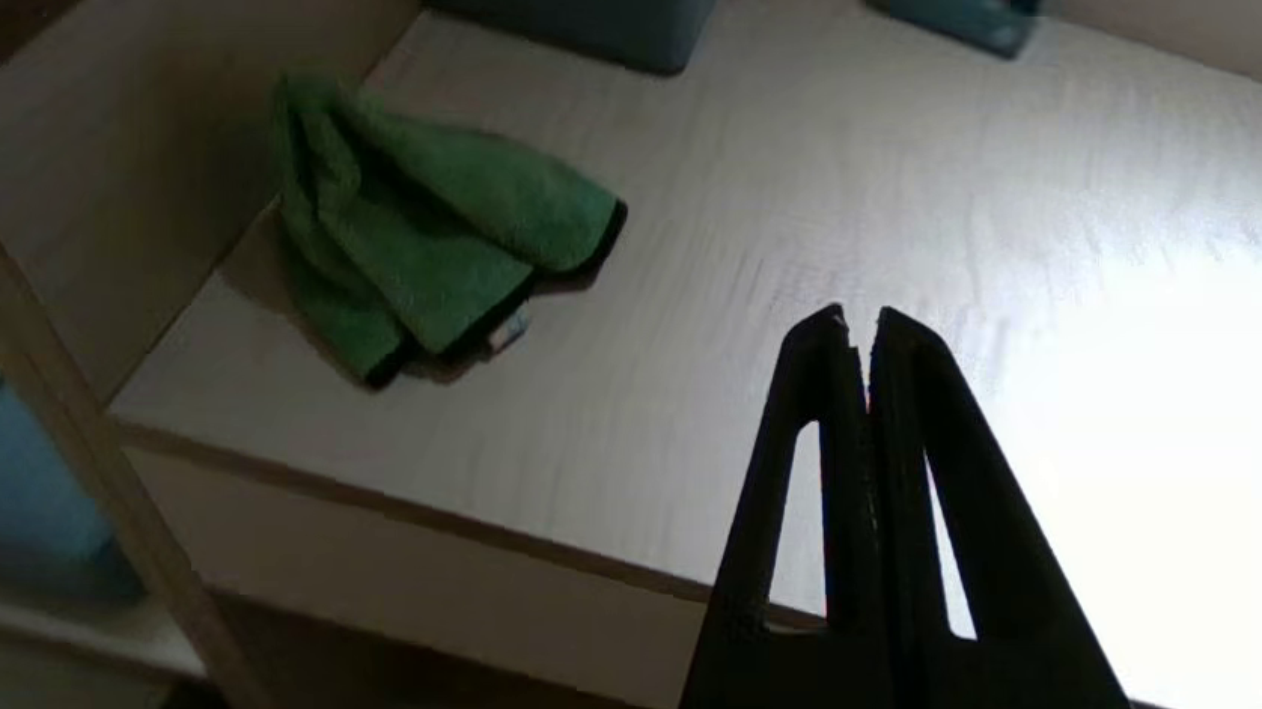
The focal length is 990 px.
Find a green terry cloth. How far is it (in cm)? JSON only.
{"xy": [438, 217], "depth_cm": 44.1}
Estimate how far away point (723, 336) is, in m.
0.490
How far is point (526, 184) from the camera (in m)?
0.449
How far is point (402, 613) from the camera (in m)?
0.499
